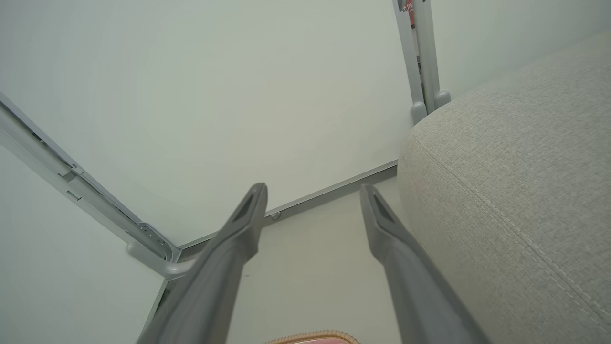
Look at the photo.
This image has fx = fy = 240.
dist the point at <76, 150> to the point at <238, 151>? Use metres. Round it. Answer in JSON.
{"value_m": 0.46}

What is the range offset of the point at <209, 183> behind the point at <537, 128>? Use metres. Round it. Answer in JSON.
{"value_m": 0.49}

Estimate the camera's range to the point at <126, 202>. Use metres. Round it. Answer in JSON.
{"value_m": 0.76}

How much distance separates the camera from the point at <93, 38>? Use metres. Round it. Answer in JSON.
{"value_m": 0.50}

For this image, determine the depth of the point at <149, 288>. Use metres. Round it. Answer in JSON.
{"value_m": 0.70}

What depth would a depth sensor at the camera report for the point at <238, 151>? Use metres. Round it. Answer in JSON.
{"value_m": 0.69}

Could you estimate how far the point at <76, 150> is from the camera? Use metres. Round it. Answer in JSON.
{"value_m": 0.65}

